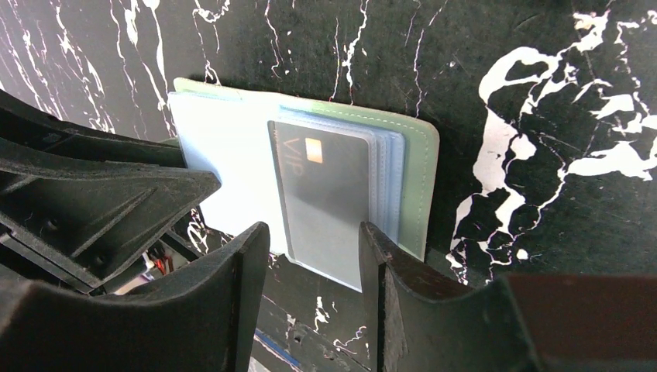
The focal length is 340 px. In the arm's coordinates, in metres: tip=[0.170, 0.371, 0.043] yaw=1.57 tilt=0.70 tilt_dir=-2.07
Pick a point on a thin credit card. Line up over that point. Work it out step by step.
Thin credit card: pixel (320, 156)
Where the gripper would land: (333, 211)
Gap right in the image ~ -0.007 m
Gap up in the image ~ 0.028 m
Image right, in the arm's axes = (cos(yaw), sin(yaw)) = (cos(1.57), sin(1.57)) = (0.001, 1.000)
Image up, in the arm's axes = (-sin(yaw), cos(yaw)) = (-1.000, 0.001)
Move = gap right * image right + gap up * image up = -0.007 * (0.001, 1.000) + 0.028 * (-1.000, 0.001) = (-0.028, -0.007) m
Goal = tip + move = (0.170, 0.371) + (-0.028, -0.007) = (0.142, 0.364) m
Distance to move = sqrt((-0.028)**2 + (-0.007)**2) = 0.029 m
Already lined up (within 0.02 m)? 0.029 >= 0.02, so no
